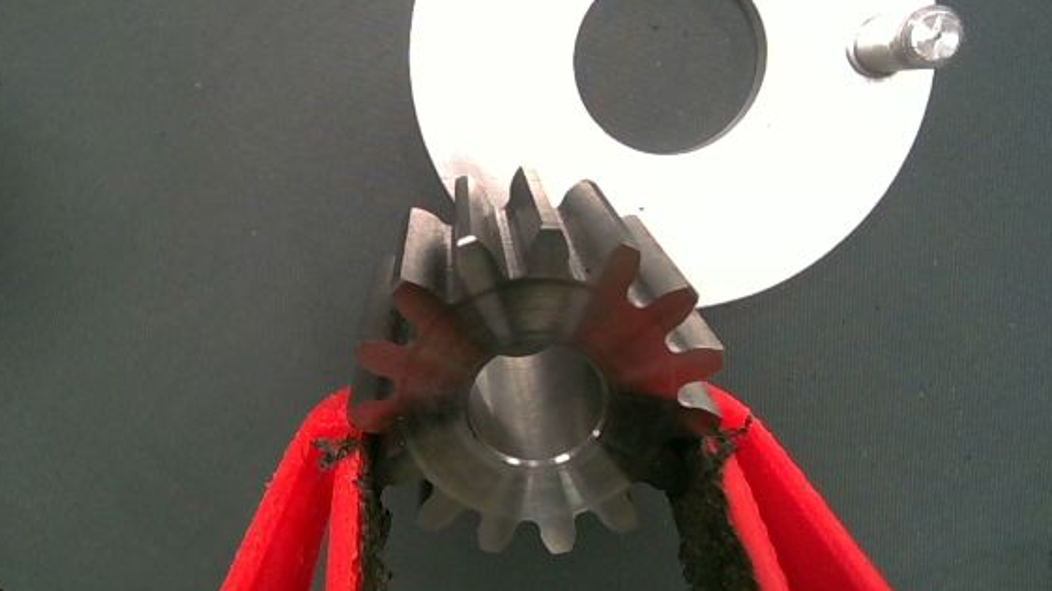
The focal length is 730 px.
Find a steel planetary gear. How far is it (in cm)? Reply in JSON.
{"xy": [521, 350], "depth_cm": 7.8}
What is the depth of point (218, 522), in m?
0.227
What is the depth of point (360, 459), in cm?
7.8
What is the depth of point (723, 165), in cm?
19.3
